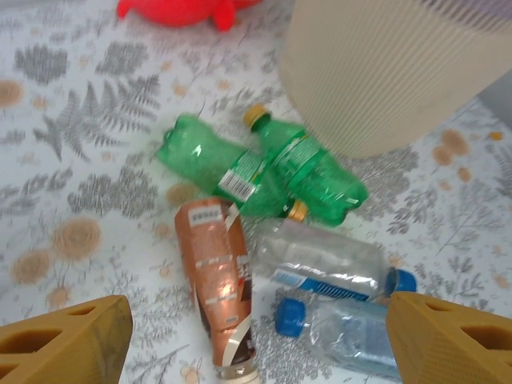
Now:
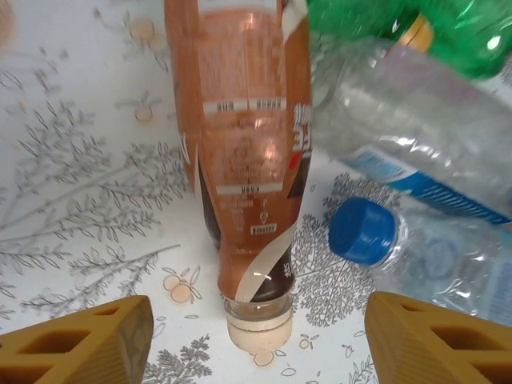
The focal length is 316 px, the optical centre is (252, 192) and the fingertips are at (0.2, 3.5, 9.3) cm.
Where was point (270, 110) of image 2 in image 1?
[225, 260]
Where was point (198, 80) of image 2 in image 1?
[192, 253]
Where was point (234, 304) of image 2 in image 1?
[223, 373]
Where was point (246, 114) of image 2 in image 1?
[214, 264]
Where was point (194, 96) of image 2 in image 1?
[191, 260]
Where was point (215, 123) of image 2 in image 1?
[201, 270]
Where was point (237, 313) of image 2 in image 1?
[225, 378]
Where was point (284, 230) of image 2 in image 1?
[243, 319]
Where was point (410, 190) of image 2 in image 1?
[312, 289]
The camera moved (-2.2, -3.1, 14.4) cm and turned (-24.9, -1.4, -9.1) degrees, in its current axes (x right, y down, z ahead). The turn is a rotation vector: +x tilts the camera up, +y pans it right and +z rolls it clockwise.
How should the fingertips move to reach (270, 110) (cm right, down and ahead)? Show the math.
Match in image 1: (225, 260)
Lens distortion: small
Corrected for the turn = (225, 260) rotated by (24.9, 1.4, 9.1) degrees = (233, 116)
Disparity in x = 233 - 270 = -37 px
Pixels from centre = 233 - 252 = -19 px
Depth = (focal length * move right - pixels from centre * move ahead) / disparity = (316 * (-2.2) - (-19) * 14.4) / (-37) = (-695.2 - (-273.6)) / (-37) = -421.6 / (-37) = 11.4 cm
Right of the camera = (x - centre x) * depth / focal length = (270 - 252) * 11.4 / 316 = 0.6 cm
Down from the camera = (y - centre y) * depth / focal length = (110 - 192) * 11.4 / 316 = -3.0 cm
Offset = (right, down, depth) - fingertips = (0.6, -3.0, 11.4) - (0.2, 3.5, 9.3) = (0.4, -6.5, 2.1) cm
If I closed now, would that point be between the fingertips? no
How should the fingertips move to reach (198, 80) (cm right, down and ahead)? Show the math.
Match in image 1: (192, 253)
Lens distortion: small
Corrected for the turn = (192, 253) rotated by (24.9, 1.4, 9.1) degrees = (201, 104)
Disparity in y = 104 - 80 = 24 px
Pixels from centre = 104 - 192 = -88 px
Depth = (focal length * move down - pixels from centre * move ahead) / disparity = (316 * (-3.1) - (-88) * 14.4) / 24 = (-979.6 - (-1267.2)) / 24 = 287.6 / 24 = 12.0 cm
Right of the camera = (x - centre x) * depth / focal length = (198 - 252) * 12.0 / 316 = -2.1 cm
Down from the camera = (y - centre y) * depth / focal length = (80 - 192) * 12.0 / 316 = -4.3 cm
Offset = (right, down, depth) - fingertips = (-2.1, -4.3, 12.0) - (0.2, 3.5, 9.3) = (-2.3, -7.8, 2.7) cm
If I closed now, would that point be between the fingertips? no
